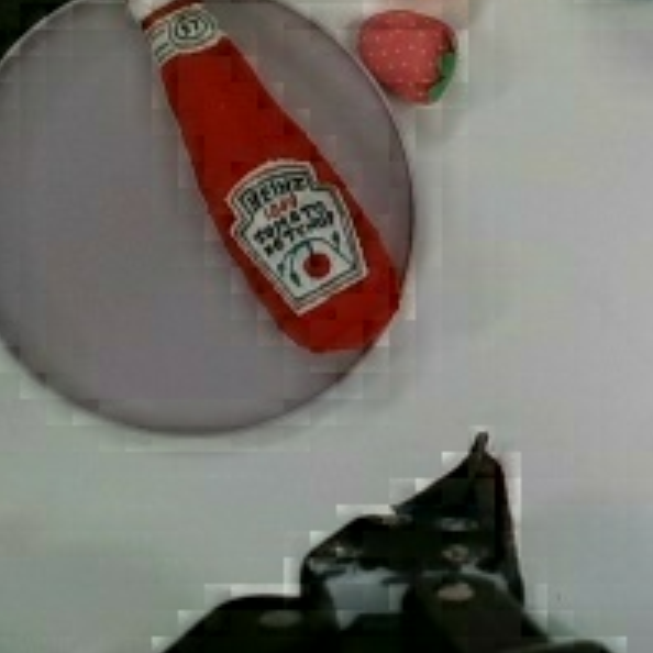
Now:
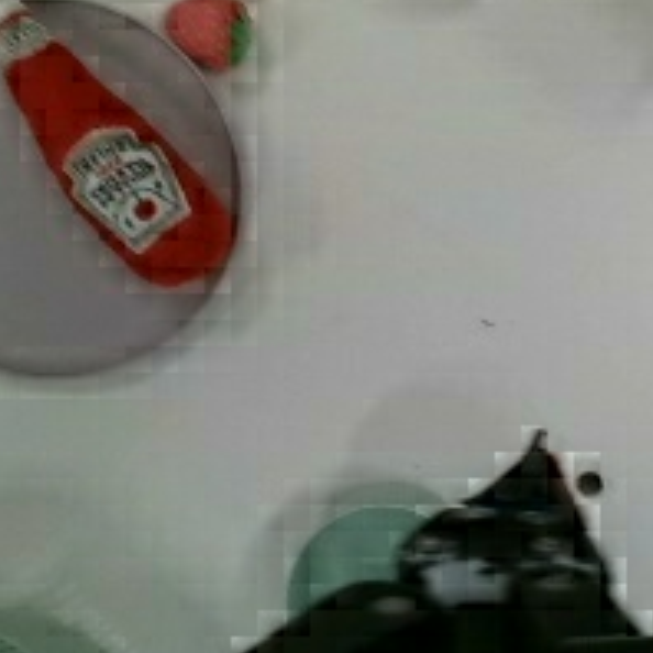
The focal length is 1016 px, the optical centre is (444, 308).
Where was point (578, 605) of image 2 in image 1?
on the gripper
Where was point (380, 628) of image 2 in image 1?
on the gripper
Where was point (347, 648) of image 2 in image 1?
on the gripper
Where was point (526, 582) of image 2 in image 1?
on the gripper
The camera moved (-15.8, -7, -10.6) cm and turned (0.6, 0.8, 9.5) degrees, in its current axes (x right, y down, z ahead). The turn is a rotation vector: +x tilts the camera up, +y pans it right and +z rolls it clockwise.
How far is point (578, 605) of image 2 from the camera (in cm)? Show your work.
In image 1: it moves with the camera, so can't triangulate
Depth by eye ≈ 10.8 cm
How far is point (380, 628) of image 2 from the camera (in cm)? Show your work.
In image 1: it moves with the camera, so can't triangulate
Depth by eye ≈ 10.0 cm
